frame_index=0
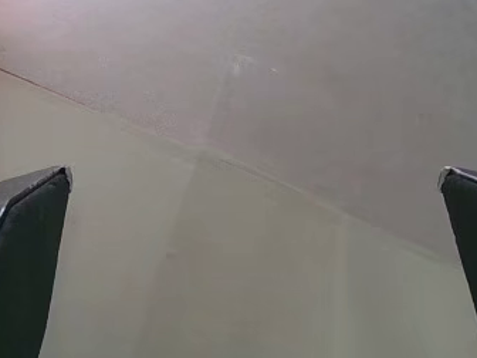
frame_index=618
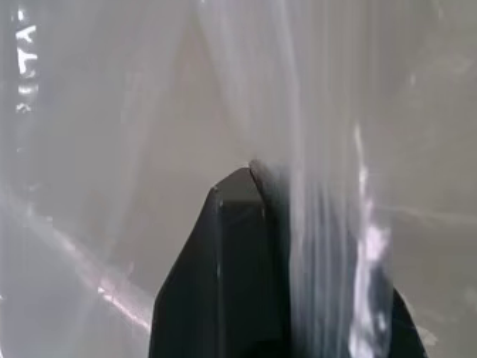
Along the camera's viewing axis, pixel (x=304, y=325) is 66mm out.
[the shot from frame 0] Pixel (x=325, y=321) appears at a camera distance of 148mm.
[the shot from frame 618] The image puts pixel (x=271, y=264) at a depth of 66mm.
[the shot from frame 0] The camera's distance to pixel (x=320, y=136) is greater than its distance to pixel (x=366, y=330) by 51mm.
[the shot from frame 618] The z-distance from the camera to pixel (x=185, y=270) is 72mm.
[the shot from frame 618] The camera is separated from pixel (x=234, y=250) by 69mm.
